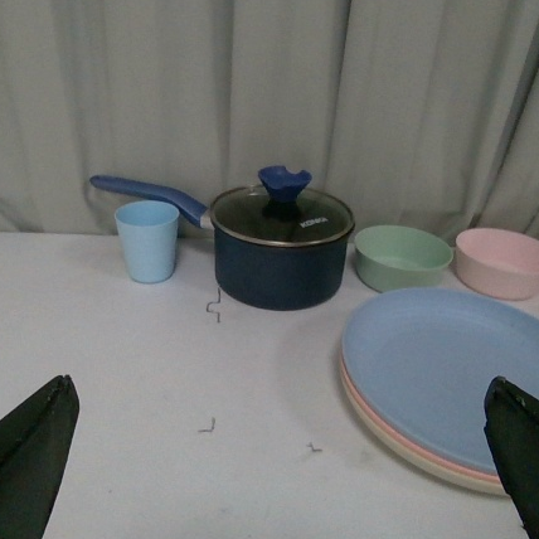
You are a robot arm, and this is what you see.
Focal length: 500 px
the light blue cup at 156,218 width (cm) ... 6.4
